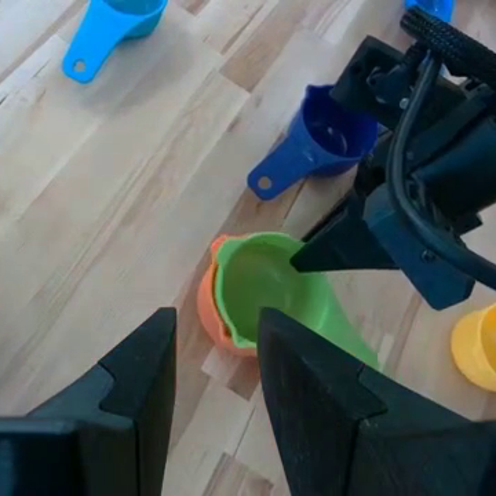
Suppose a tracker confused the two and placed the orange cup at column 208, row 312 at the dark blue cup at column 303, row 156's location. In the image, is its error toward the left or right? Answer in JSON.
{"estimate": "right"}

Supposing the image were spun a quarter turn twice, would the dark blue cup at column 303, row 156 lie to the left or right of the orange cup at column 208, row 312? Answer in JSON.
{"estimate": "left"}

